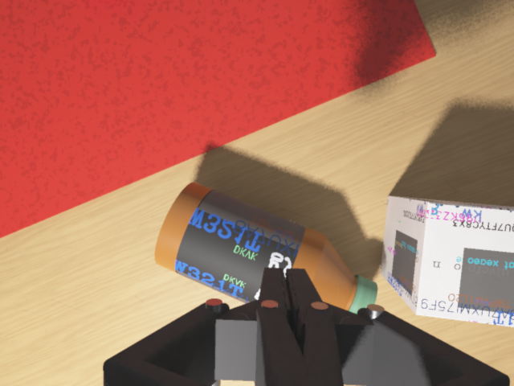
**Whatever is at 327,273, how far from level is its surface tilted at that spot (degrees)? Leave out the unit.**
43

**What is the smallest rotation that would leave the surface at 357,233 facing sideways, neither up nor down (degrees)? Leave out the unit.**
90

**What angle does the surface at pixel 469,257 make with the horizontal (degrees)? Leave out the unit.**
0

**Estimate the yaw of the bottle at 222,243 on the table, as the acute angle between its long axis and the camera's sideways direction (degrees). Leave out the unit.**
22

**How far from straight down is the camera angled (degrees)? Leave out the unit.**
7

